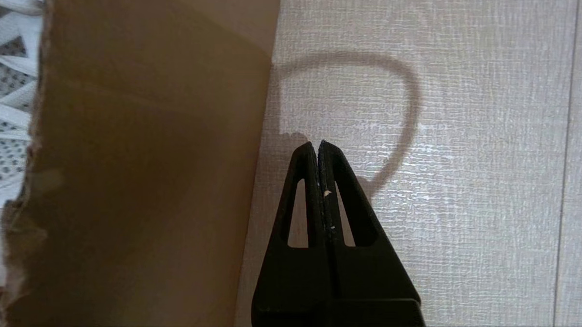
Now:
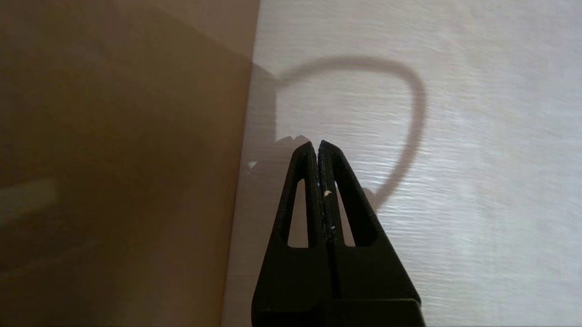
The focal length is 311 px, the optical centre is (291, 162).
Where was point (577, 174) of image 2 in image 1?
[541, 183]
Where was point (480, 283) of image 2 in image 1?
[448, 282]
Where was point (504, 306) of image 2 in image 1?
[470, 304]
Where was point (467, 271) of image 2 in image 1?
[436, 271]
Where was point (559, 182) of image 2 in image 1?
[524, 190]
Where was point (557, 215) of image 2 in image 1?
[521, 221]
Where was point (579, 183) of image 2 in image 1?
[543, 191]
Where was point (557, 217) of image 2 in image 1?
[521, 223]
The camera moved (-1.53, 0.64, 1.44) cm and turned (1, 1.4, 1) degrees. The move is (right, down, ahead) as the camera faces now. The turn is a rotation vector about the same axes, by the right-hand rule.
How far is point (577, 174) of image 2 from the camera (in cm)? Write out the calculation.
In image 1: (541, 183)
Lens distortion: small
Without the rotation = (541, 183) rotated by (-1, -1.4, -1) degrees = (529, 184)
Disparity in x = 529 - 577 = -48 px
Pixels from centre = 529 - 291 = 238 px
Depth = (focal length * move right - pixels from centre * move ahead) / disparity = (311 * (-1.53) - 238 * 1.44) / (-48) = (-475.83 - 342.72) / (-48) = -818.55 / (-48) = 17.1 cm
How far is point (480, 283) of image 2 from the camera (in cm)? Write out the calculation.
In image 1: (448, 282)
Lens distortion: small
Without the rotation = (448, 282) rotated by (-1, -1.4, -1) degrees = (442, 284)
Disparity in x = 442 - 480 = -38 px
Pixels from centre = 442 - 291 = 151 px
Depth = (focal length * move right - pixels from centre * move ahead) / disparity = (311 * (-1.53) - 151 * 1.44) / (-38) = (-475.83 - 217.44) / (-38) = -693.27 / (-38) = 18.2 cm
